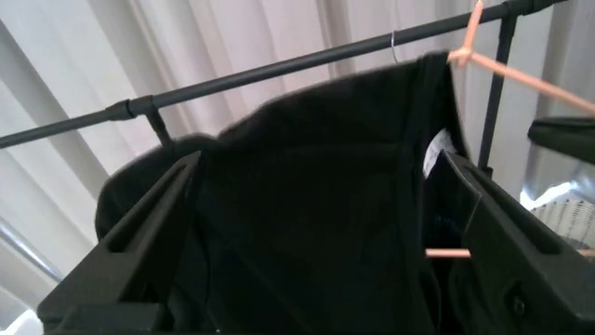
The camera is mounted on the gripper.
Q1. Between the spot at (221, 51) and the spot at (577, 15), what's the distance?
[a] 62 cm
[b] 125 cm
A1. b

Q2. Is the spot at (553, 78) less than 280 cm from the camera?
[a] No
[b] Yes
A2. b

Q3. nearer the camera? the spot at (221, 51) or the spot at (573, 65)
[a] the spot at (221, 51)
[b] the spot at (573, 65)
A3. a

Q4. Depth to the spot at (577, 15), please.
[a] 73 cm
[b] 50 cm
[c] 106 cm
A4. c

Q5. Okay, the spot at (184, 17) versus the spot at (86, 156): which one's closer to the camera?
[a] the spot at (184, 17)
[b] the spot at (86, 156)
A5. a

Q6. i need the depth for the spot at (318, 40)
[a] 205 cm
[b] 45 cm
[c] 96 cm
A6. c

